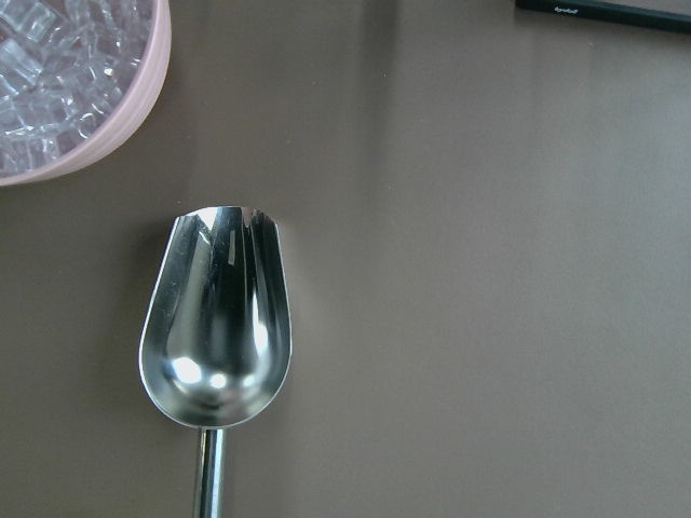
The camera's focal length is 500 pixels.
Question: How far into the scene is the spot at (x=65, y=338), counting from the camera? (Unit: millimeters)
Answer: ~361 mm.

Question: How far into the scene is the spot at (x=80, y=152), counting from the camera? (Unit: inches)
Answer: ~10.4 in.

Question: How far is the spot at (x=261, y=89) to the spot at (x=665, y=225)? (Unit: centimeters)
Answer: ~30.7 cm.

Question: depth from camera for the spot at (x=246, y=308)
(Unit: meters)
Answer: ~0.339 m.

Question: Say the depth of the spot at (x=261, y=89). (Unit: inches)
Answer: ~14.1 in.

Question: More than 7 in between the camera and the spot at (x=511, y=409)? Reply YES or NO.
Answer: YES.

